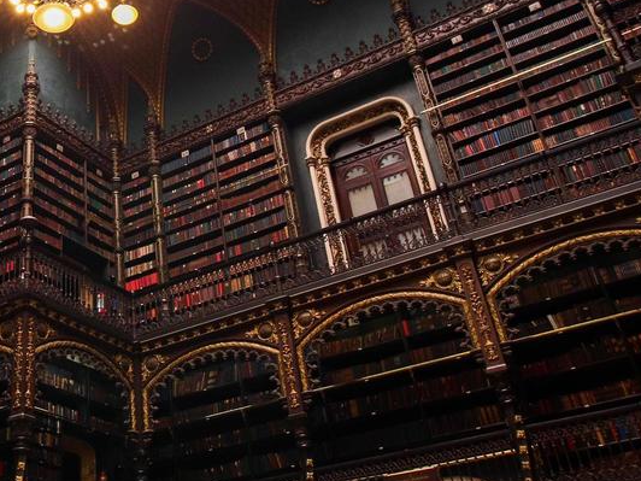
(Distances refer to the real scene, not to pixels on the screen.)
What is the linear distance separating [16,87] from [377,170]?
15.9 feet

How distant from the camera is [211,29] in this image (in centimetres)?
1198

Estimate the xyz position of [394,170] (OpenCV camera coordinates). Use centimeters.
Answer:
(81, -85, 1054)

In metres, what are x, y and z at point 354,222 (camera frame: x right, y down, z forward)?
(0.32, -0.22, 9.78)

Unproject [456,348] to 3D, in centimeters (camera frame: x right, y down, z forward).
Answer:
(122, 99, 914)

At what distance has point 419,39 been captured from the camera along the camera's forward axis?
35.0 ft

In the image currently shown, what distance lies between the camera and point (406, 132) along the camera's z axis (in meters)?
10.5

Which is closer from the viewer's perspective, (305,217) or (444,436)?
(444,436)

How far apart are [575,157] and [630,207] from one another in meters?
0.84

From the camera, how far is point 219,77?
11867mm

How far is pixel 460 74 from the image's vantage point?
10332 mm

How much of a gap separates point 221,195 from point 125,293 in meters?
1.71

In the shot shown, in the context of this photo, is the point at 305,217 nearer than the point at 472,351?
No

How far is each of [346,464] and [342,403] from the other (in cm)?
69

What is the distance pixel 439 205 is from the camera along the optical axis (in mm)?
9582

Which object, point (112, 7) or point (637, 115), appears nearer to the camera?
point (112, 7)

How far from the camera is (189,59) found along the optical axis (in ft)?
39.7

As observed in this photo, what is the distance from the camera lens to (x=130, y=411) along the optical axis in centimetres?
1000

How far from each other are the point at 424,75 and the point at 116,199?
433 cm

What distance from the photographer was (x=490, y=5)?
10317 mm

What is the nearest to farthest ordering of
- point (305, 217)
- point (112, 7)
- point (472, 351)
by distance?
point (112, 7), point (472, 351), point (305, 217)

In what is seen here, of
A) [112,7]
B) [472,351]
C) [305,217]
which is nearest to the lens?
[112,7]

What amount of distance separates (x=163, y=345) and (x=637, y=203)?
5.08 m
